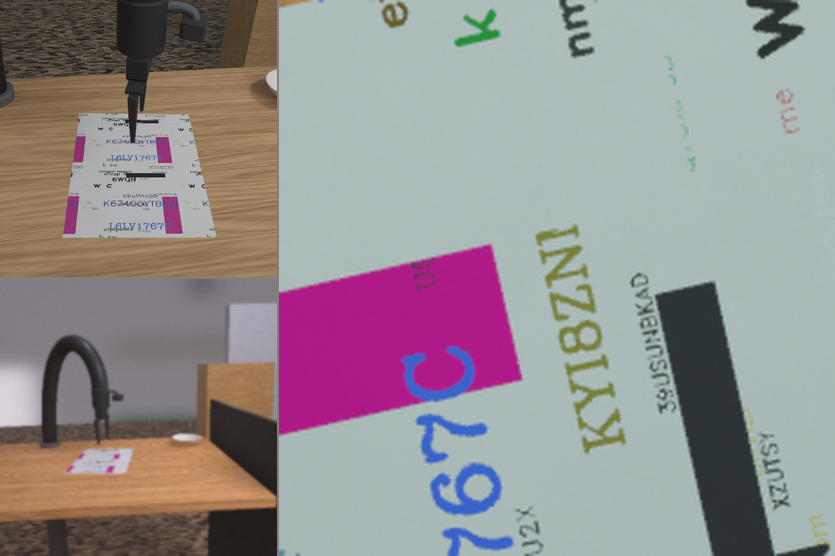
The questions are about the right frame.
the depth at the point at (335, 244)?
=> Its depth is about 0.22 metres.
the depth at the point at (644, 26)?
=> Its depth is about 0.22 metres.
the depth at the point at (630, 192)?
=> Its depth is about 0.22 metres.
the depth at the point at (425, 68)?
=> Its depth is about 0.22 metres.
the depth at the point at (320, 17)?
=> Its depth is about 0.22 metres.
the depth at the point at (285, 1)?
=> Its depth is about 0.22 metres.
